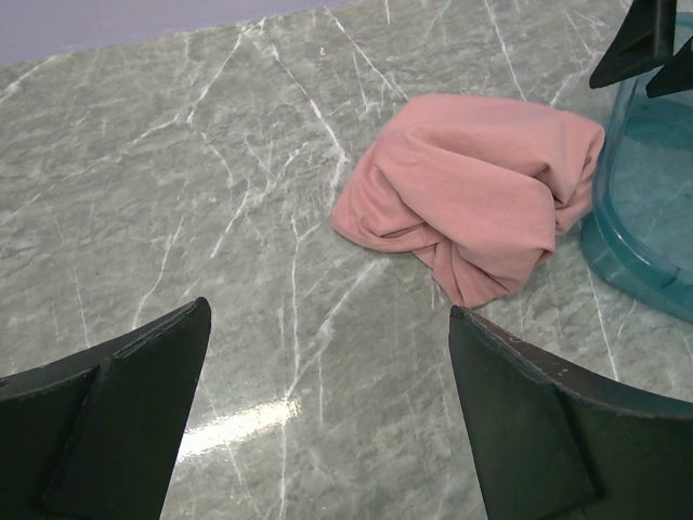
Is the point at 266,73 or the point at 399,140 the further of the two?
the point at 266,73

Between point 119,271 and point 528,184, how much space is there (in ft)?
1.215

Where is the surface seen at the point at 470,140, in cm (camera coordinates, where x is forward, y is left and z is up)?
(35.4, -10.5, 10.3)

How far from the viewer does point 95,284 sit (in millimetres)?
387

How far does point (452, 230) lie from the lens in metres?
0.351

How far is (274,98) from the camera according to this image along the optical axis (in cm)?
49.9

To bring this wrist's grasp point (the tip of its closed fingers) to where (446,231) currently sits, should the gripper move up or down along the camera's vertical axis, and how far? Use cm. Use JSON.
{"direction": "up", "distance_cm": 4.4}

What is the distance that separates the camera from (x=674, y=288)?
1.056 ft

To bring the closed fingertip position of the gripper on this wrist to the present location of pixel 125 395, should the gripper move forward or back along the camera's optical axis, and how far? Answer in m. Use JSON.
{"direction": "back", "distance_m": 0.056}

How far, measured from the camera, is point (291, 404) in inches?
13.69

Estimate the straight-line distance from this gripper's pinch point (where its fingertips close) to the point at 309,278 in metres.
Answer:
0.251

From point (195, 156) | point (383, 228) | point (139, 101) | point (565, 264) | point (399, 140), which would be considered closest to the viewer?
point (399, 140)

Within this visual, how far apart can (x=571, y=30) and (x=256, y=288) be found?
556 millimetres

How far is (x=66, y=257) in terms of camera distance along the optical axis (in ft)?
1.307

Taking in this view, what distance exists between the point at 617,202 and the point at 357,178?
0.286 metres

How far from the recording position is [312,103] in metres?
0.498

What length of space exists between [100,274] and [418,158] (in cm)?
30.8

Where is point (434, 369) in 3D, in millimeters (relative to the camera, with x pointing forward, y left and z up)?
(365, -77, -92)

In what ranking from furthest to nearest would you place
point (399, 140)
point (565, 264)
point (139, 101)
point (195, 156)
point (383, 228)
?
point (139, 101) → point (195, 156) → point (565, 264) → point (383, 228) → point (399, 140)

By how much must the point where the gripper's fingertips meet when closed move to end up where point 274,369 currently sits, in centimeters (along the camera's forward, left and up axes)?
(21.0, 5.4, -7.3)

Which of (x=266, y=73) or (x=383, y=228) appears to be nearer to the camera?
(x=383, y=228)

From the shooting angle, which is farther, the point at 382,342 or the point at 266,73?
the point at 266,73

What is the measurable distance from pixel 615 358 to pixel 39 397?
1.405ft

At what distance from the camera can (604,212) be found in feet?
1.127

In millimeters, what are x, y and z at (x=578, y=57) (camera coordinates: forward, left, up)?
(554, -309, 271)

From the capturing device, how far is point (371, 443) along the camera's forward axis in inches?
13.27

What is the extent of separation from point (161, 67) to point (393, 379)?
0.457 m
